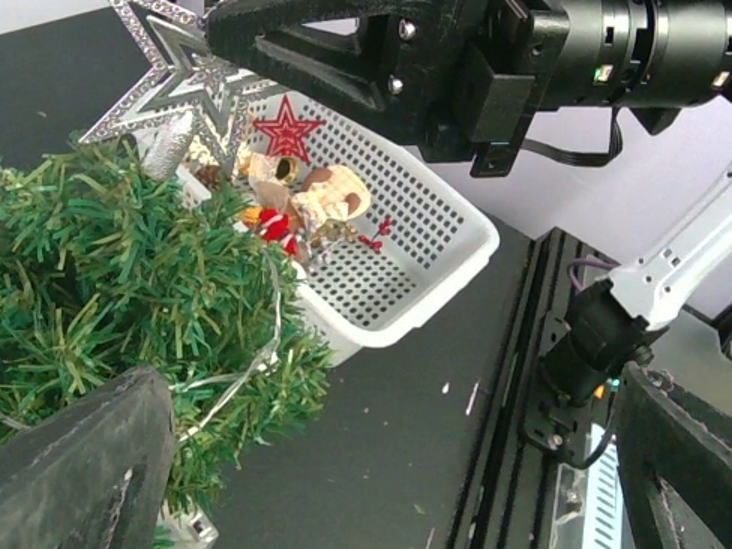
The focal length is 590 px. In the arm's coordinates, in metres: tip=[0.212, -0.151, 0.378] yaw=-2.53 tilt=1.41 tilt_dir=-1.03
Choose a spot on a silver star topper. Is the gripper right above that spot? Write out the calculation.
Silver star topper: at (192, 96)
Spot straight below the gripper: below the picture
Offset right in the picture ~ -0.064 m
Offset up in the picture ~ 0.127 m
Picture right, in the arm's axes = (cos(yaw), sin(yaw)) = (cos(-2.53), sin(-2.53)) = (-0.819, -0.574)
Picture up, in the arm's axes = (-sin(yaw), cos(yaw)) = (0.574, -0.819)
Move = offset right * picture right + offset up * picture up = -0.064 * (-0.819, -0.574) + 0.127 * (0.574, -0.819) = (0.125, -0.067) m
Target = tip + move = (0.212, -0.151) + (0.125, -0.067) = (0.337, -0.218) m
Distance to move = sqrt(0.125**2 + (-0.067)**2) = 0.142 m
Lined up (within 0.02 m)? 0.142 >= 0.02, so no
